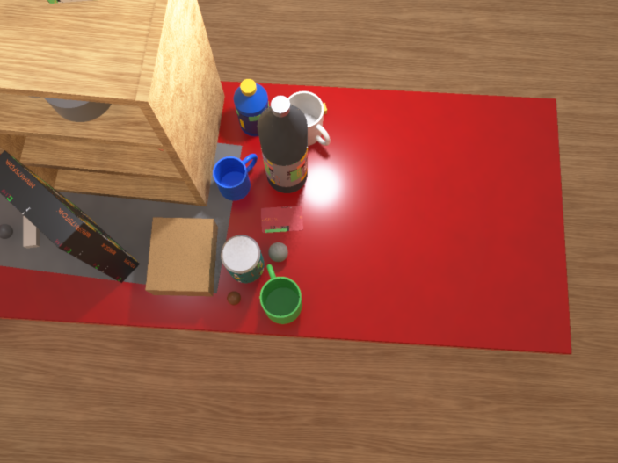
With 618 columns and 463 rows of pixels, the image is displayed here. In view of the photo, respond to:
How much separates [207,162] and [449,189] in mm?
509

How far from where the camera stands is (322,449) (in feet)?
5.499

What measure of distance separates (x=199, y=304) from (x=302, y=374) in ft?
2.256

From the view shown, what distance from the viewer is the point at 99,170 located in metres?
1.046

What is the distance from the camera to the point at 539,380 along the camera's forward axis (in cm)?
172.9

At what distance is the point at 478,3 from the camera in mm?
2080

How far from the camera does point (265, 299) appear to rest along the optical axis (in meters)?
1.127

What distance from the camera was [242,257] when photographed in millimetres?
1054

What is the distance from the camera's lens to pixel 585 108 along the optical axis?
1.968 metres

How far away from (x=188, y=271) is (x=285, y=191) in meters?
0.262

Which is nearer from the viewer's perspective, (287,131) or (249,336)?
(287,131)

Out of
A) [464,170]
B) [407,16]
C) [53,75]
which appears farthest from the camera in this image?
[407,16]

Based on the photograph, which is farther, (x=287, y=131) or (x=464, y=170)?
(x=464, y=170)

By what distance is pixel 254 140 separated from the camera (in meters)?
1.236

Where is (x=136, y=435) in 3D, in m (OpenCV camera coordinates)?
(-0.512, 0.605, 1.685)

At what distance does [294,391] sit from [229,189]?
32.54 inches

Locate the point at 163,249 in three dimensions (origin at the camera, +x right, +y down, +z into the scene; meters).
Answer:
(-0.284, 0.034, 1.109)

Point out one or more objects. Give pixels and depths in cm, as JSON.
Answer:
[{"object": "box", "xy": [182, 256], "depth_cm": 110.5}, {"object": "mug", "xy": [233, 176], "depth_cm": 120.9}, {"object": "ball", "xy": [4, 231], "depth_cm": 115.0}]
